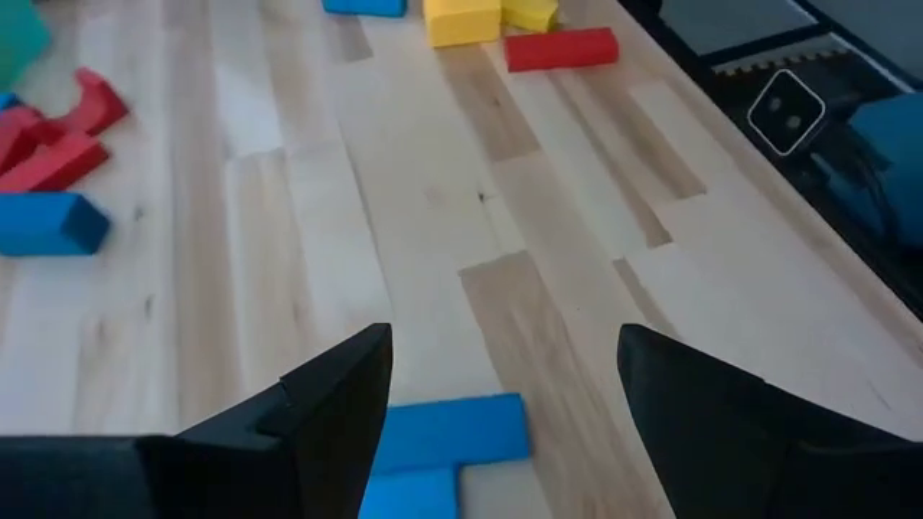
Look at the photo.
Input: Tell me the gap between the fingertips and the red block at <584, 48>.
Output: 335 millimeters
Input: Tell me how far the end effector's fingertips are from the yellow block at <466, 23>.
Output: 352 millimeters
Input: What's the depth to the blue block at <52, 224>?
Output: 275 millimeters
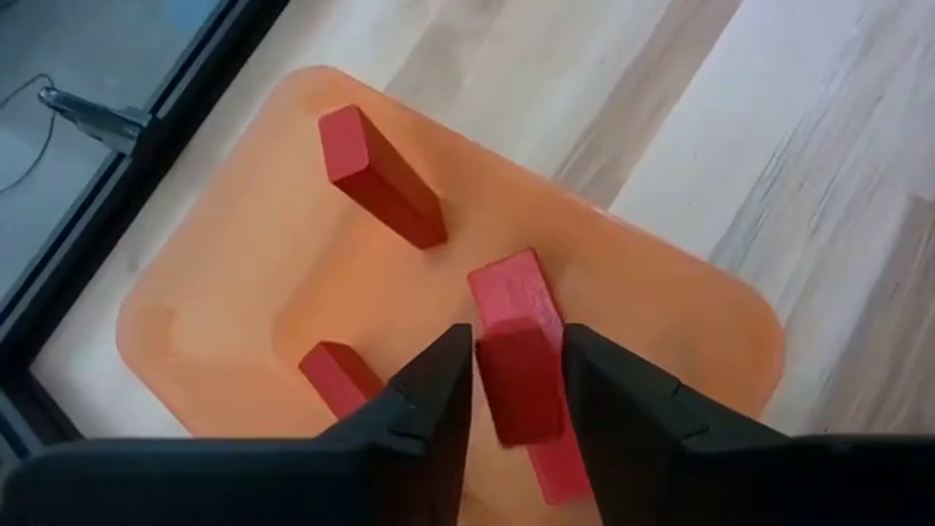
Input: Tell me the gap between the fingertips and the orange tray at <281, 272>.
Output: 164 millimeters
Input: Tell me how far the end effector's fingertips are from the red block at <368, 168>.
Output: 75 millimeters
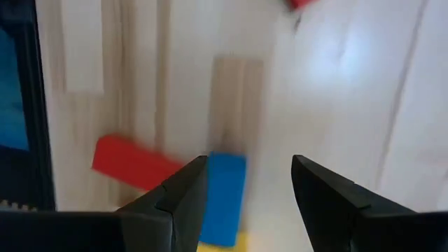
Input: Tell me the gap between the fingertips and the blue block.
Output: 53 millimeters
